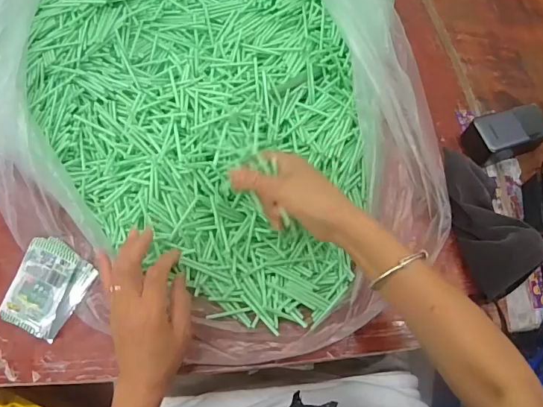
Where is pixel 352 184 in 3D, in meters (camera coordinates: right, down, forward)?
(0.094, -0.023, 0.530)

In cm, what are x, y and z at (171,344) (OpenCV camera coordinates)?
(-9.4, 13.1, 40.7)

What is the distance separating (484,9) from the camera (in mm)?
714

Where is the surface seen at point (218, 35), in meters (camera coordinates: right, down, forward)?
(-0.065, -0.223, 0.571)

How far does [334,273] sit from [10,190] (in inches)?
15.24

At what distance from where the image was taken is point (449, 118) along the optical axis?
24.13 inches

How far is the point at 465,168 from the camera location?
499mm

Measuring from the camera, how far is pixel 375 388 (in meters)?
0.573

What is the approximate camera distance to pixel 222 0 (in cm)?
57.0

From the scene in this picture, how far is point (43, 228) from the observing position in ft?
1.640

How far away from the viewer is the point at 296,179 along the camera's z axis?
43.8 centimetres

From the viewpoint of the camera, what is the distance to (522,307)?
0.516 m

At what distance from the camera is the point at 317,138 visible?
1.743 feet
